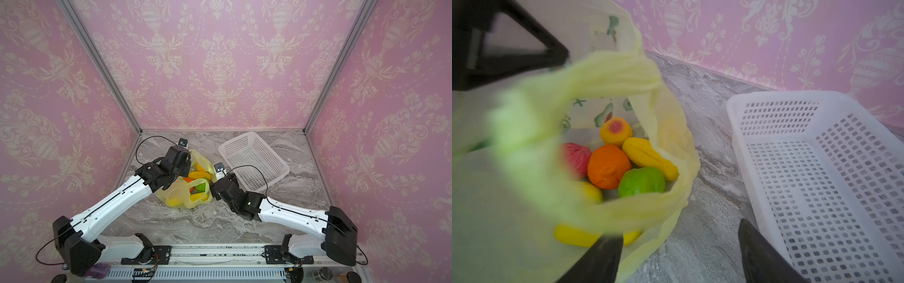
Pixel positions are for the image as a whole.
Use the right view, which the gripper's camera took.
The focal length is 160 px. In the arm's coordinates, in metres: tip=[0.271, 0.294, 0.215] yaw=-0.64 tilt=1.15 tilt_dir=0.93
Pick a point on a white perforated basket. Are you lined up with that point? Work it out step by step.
White perforated basket: at (818, 159)
Spot straight below the gripper: (676, 258)
Offset right in the picture ≈ 0.316 m
Offset up in the picture ≈ 0.163 m
Picture right, in the arm's axes = (cos(yaw), sin(yaw)) = (cos(-0.64), sin(-0.64)) = (0.802, -0.597)
Picture up, in the arm's axes = (-sin(yaw), cos(yaw)) = (0.597, 0.802)
Move = offset right × picture right + offset up × picture up = 0.316 × (0.802, -0.597) + 0.163 × (0.597, 0.802) = (0.351, -0.058) m
Goal = tip + move = (0.271, 0.294) + (0.351, -0.058) = (0.622, 0.236) m
Distance to move = √(0.351² + (-0.058)²) = 0.356 m
Lined up (within 0.02 m)? 0.356 ≥ 0.02, so no
